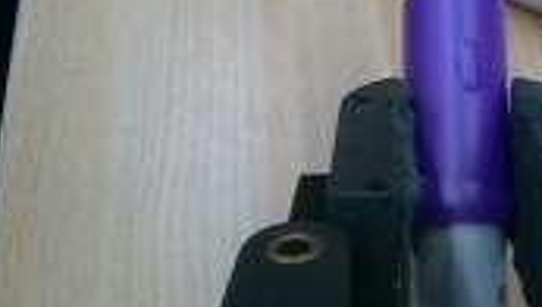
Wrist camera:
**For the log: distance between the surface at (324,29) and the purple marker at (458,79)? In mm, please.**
59 millimetres

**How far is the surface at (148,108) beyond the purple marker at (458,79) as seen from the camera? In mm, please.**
53 millimetres

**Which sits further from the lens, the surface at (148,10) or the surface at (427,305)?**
the surface at (148,10)

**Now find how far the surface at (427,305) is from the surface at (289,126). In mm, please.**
62 millimetres

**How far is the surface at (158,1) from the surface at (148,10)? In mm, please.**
3 millimetres

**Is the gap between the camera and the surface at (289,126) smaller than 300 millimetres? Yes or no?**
yes

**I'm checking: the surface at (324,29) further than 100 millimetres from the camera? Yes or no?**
yes

